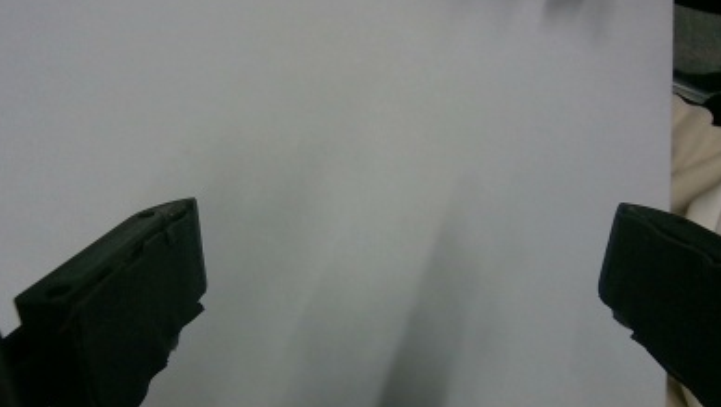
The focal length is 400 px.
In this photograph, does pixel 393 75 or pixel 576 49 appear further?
pixel 576 49

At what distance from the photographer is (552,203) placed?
178 mm

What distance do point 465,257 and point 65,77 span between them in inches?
7.42

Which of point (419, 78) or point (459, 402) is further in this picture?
point (419, 78)

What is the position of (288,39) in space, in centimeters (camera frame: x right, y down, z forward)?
(-3.6, -8.3, 20.3)

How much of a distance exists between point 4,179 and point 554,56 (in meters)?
0.262

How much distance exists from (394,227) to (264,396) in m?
0.077

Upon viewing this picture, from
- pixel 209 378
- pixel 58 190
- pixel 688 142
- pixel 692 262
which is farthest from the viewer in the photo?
pixel 688 142

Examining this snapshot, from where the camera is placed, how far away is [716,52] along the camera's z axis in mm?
1220

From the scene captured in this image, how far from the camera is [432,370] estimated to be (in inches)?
5.51

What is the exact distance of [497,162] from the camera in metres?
0.184

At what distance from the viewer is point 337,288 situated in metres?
0.149

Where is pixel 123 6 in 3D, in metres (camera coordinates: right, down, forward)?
(-0.118, -0.098, 0.200)

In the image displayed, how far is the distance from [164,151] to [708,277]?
6.85 inches

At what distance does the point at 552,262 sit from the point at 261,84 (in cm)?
15.1

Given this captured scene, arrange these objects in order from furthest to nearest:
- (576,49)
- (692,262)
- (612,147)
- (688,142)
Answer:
(688,142), (576,49), (612,147), (692,262)

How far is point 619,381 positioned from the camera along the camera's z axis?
146 mm

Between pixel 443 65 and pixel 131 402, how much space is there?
0.193 meters

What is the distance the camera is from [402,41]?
0.212 meters

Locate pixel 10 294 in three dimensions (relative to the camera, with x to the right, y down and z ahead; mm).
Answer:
(-117, 30, 135)

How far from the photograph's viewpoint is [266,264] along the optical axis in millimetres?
150

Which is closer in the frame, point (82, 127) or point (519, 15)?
point (82, 127)

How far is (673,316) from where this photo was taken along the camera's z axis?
0.070 meters
